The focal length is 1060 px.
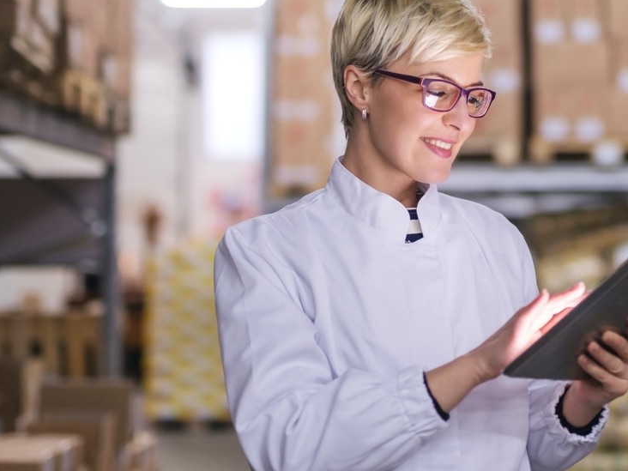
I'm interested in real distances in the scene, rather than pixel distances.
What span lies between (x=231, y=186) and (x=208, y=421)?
421 inches

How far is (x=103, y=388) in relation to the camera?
506 cm

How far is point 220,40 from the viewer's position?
18.6 m

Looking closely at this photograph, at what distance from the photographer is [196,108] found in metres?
19.9

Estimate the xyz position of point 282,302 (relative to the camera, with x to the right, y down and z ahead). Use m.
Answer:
(-0.04, 0.09, 1.44)

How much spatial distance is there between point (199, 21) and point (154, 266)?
1029 cm

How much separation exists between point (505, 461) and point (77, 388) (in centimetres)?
382

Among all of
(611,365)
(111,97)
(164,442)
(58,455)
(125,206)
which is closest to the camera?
(611,365)

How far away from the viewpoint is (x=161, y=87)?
19.5 meters

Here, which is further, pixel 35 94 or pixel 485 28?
pixel 35 94

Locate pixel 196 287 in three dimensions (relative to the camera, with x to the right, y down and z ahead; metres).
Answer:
(-0.98, 0.44, 8.99)

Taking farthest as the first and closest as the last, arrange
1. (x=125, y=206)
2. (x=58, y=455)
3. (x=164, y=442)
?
(x=125, y=206), (x=164, y=442), (x=58, y=455)

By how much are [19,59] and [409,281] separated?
2.99 meters

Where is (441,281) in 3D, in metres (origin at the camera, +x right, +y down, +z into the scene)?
(0.18, 0.07, 1.49)

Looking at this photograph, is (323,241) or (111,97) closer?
(323,241)

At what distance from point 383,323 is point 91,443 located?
11.0 feet

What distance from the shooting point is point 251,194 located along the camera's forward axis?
18789mm

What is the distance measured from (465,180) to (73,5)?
8.46ft

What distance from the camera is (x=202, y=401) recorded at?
8822 millimetres

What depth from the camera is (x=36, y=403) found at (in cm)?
487

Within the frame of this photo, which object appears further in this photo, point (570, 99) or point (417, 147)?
point (570, 99)

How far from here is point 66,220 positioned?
608 centimetres

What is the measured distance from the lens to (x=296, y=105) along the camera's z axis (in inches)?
259
